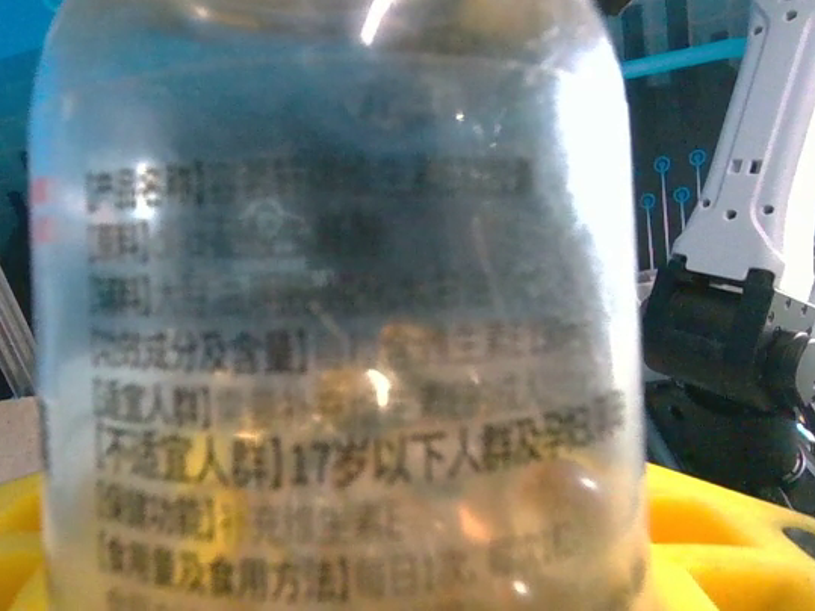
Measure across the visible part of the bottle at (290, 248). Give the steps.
Real span: about 5.9 cm
Edge pixels: (34, 248), (632, 248)
Span in pixels = 632 - 34 = 598 px
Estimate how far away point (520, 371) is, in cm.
5.0
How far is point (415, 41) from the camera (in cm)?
5.0
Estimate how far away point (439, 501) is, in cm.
4.6
